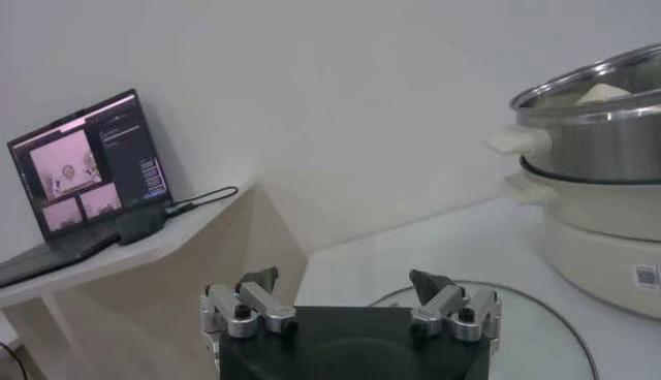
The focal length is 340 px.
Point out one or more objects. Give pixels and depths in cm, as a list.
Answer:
- steamer (599, 145): 29.2 cm

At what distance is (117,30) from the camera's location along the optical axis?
2.252ft

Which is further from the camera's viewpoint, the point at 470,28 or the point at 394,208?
the point at 394,208

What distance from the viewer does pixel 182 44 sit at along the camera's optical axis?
0.678m

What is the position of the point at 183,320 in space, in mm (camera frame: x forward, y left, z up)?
(859, 379, -328)

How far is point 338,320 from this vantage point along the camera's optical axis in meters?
0.162

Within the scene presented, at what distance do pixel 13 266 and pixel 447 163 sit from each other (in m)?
0.827

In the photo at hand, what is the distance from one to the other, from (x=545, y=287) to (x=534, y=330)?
0.245 ft

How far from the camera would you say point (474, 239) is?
1.872 ft

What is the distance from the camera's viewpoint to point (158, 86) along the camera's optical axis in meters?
0.707

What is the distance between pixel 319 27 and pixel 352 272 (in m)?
0.458

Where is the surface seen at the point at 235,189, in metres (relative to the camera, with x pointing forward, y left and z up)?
(0.601, 0.170, 0.004)

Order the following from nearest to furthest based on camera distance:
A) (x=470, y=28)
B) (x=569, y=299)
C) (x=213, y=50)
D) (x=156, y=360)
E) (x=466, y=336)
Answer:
(x=466, y=336), (x=569, y=299), (x=470, y=28), (x=213, y=50), (x=156, y=360)

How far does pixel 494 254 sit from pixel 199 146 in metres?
0.605

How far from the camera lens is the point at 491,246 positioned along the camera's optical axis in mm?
534

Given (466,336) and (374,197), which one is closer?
(466,336)

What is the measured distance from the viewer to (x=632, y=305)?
32.6cm

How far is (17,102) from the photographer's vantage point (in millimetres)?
758
